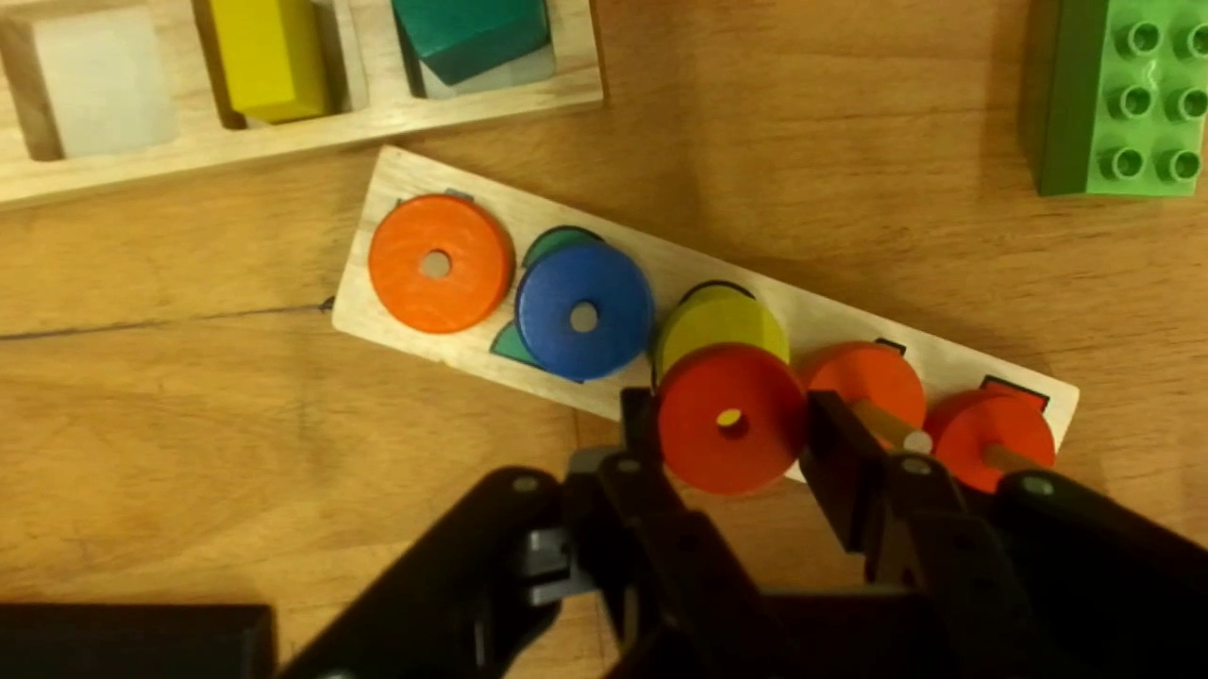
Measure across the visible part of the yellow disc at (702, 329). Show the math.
Actual size ≈ 3.2 cm
Opposite edges: (656, 338), (775, 317)
Size in the image = sqrt((775 - 656)^2 + (338 - 317)^2) = 121 px
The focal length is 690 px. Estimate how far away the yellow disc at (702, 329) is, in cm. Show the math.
Distance from the camera = focal length * actual size / size in the image = 690 * 3.2 / 121 = 18.2 cm
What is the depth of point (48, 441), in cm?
20.6
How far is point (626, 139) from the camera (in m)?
0.201
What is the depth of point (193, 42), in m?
0.181
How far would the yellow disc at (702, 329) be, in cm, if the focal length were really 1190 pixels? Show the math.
Distance from the camera = focal length * actual size / size in the image = 1190 * 3.2 / 121 = 31.5 cm
